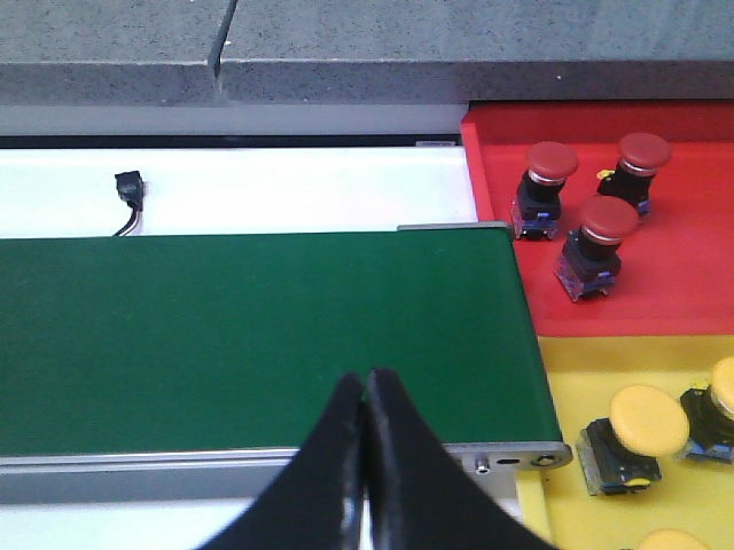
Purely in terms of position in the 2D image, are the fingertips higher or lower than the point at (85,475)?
The fingertips are higher in the 2D image.

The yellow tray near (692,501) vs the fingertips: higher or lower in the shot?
In the shot, the yellow tray near (692,501) appears lower than the fingertips.

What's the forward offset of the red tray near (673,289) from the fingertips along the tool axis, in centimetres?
It's 29.8 cm.

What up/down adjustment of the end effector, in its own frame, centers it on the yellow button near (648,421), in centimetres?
It's 10.4 cm down.

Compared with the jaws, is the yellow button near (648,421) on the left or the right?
For the yellow button near (648,421), it's right.

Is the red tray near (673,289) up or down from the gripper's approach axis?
Move the gripper down.

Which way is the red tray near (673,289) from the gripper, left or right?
From what I can see, right.

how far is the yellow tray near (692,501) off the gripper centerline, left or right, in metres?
That's 0.187 m to the right.

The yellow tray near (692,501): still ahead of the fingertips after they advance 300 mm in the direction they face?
No.

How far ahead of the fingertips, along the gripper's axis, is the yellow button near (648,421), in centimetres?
14.2 cm ahead.

